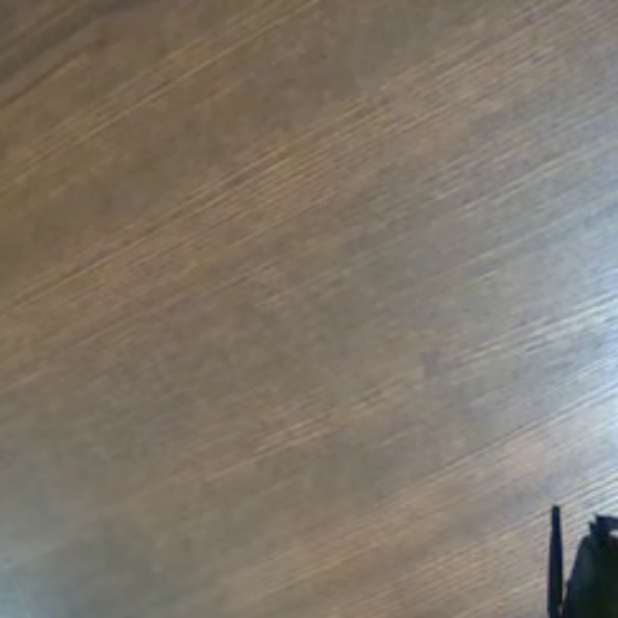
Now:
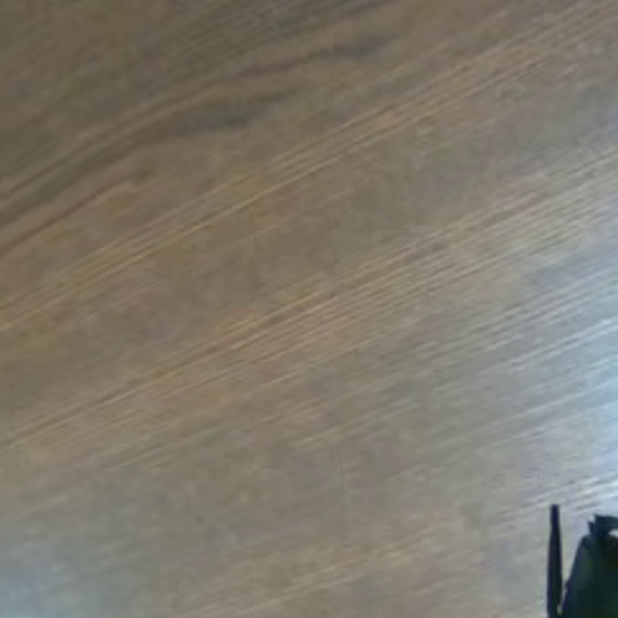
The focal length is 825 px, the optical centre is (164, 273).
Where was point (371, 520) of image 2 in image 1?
[334, 374]
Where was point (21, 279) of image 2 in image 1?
out of view
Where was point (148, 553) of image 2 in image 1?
[122, 423]
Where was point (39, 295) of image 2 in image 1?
[4, 173]
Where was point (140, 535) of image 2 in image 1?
[114, 406]
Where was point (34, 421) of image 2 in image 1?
[5, 300]
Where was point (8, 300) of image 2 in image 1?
out of view
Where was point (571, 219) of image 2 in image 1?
[512, 64]
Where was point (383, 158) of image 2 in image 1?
[332, 15]
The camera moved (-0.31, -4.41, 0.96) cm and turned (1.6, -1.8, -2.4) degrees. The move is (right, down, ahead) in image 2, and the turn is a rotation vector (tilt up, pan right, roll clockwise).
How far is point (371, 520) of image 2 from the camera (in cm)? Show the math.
Same point in image 1: (334, 374)
Lens distortion: small
With the camera's turn undone = (334, 374) rotated by (-1.6, 1.8, 2.4) degrees = (357, 406)
Disparity in y = 406 - 520 = -114 px
Pixels from centre = 406 - 273 = 133 px
Depth = (focal length * move down - pixels from centre * move ahead) / disparity = (825 * (-4.41) - 133 * 0.96) / (-114) = (-3638.25 - 127.68) / (-114) = -3765.93 / (-114) = 33.0 cm
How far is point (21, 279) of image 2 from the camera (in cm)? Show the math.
Same point in image 1: out of view, so can't triangulate
Depth by eye: about 34.0 cm
